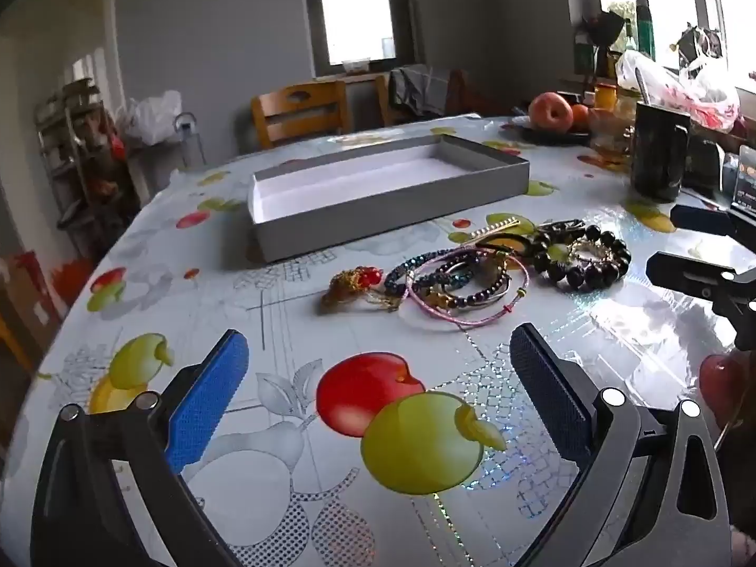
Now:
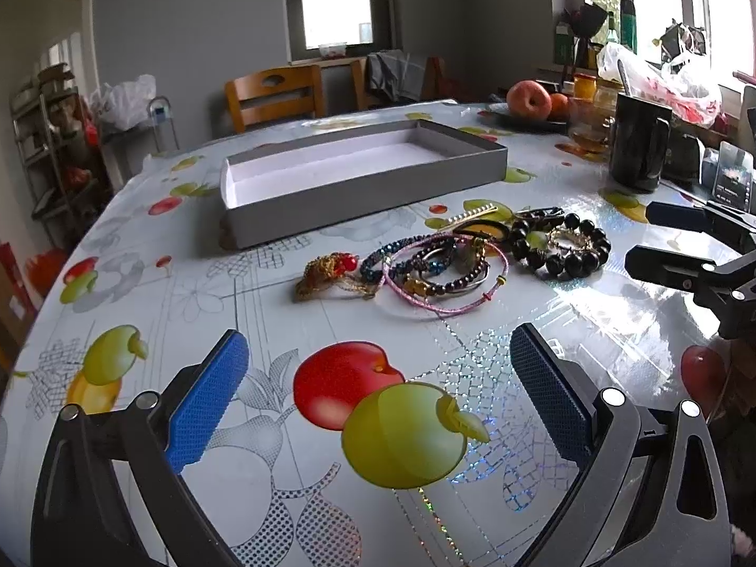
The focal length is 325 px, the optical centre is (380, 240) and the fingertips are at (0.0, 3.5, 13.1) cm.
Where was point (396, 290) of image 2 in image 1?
[419, 303]
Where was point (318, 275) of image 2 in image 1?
[343, 288]
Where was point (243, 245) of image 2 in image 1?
[270, 259]
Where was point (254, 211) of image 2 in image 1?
[281, 226]
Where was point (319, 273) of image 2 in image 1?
[344, 286]
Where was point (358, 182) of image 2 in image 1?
[384, 197]
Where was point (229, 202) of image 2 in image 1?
[256, 217]
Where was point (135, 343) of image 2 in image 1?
[162, 350]
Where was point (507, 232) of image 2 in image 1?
[529, 245]
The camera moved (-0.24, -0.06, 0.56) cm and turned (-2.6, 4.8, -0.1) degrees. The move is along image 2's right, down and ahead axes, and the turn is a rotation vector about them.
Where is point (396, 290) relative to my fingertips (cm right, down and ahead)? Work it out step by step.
In image 1: (419, 303)
Lens distortion: small
With the camera's turn undone = (419, 303) rotated by (2.6, -4.8, 0.1) degrees = (391, 288)
Shift in x = 391 - 396 = -5 px, too small to triangulate
Estimated depth ≈ 18.8 cm
Right of the camera = (x - centre x) × depth / focal length = (396 - 380) × 18.8 / 325 = 0.9 cm
Down from the camera = (y - centre y) × depth / focal length = (290 - 240) × 18.8 / 325 = 2.9 cm
Offset = (right, down, depth) - fingertips = (0.9, 2.9, 18.8) - (0.0, 3.5, 13.1) = (0.9, -0.6, 5.7) cm
Between the fingers? no
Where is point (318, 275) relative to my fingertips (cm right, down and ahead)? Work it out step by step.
In image 1: (343, 288)
Lens distortion: small
With the camera's turn undone = (343, 288) rotated by (2.6, -4.8, 0.1) degrees = (315, 273)
Shift in x = 315 - 318 = -3 px, too small to triangulate
Estimated depth ≈ 19.8 cm
Right of the camera = (x - centre x) × depth / focal length = (318 - 380) × 19.8 / 325 = -3.8 cm
Down from the camera = (y - centre y) × depth / focal length = (275 - 240) × 19.8 / 325 = 2.1 cm
Offset = (right, down, depth) - fingertips = (-3.8, 2.1, 19.8) - (0.0, 3.5, 13.1) = (-3.8, -1.4, 6.7) cm
Between the fingers? no
